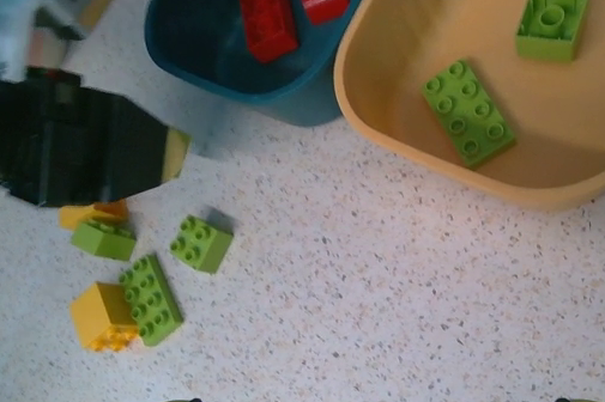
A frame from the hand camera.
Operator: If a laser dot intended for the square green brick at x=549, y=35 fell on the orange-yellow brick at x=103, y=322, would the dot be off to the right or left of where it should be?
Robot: Left
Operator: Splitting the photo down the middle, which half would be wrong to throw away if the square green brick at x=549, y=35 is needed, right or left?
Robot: Right
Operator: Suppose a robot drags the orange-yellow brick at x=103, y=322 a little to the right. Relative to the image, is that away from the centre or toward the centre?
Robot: Toward the centre
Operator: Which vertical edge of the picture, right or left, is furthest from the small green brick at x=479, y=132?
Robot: Left
